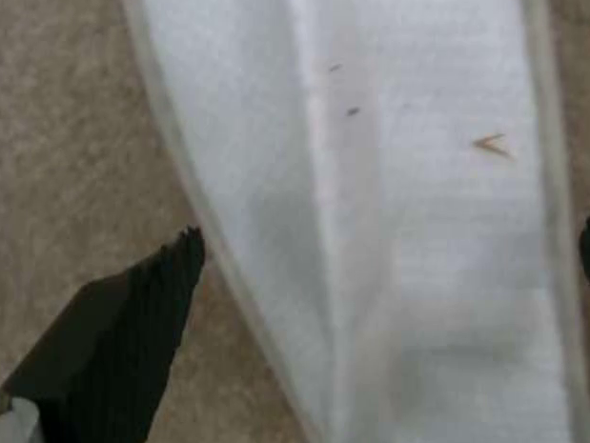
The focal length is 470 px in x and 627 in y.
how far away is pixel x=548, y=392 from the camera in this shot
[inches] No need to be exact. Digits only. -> 5
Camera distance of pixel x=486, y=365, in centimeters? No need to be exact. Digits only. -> 14
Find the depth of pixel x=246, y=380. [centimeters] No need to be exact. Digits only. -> 18
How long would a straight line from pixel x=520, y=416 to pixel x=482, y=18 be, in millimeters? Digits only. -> 90
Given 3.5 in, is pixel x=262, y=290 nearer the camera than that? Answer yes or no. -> No
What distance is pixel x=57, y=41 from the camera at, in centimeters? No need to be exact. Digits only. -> 17
